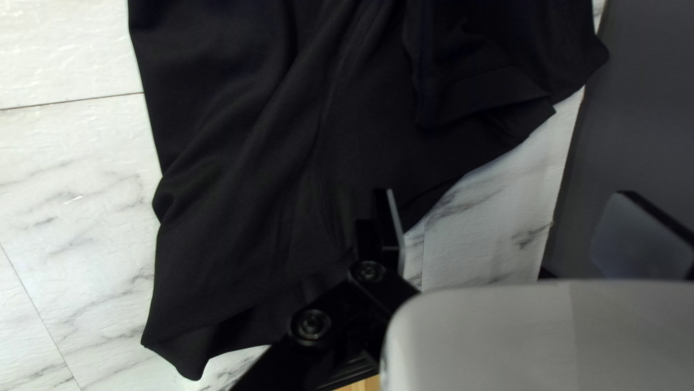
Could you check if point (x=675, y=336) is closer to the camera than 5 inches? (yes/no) Yes.
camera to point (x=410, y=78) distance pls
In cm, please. Maybe 27.0 centimetres.
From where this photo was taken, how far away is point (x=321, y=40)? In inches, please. Around 9.5 inches.
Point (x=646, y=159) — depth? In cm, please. 34.5 centimetres.
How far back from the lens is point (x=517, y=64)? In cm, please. It's roughly 28.8 centimetres from the lens.
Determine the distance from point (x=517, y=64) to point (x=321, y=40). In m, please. About 0.154 metres apart.
